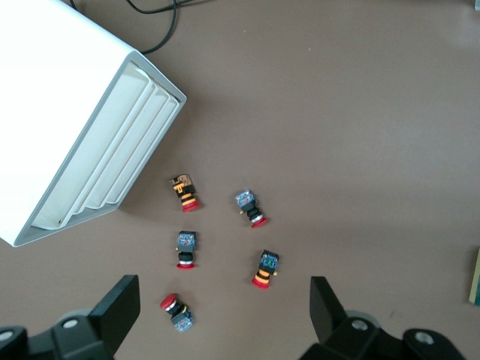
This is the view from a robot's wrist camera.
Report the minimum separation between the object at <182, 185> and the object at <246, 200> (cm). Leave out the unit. 7.9
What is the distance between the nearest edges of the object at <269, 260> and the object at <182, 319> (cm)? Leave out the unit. 15.4
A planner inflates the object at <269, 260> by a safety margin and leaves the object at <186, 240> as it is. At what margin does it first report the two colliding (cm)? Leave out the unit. 12.7
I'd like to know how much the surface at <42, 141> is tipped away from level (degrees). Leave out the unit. 1
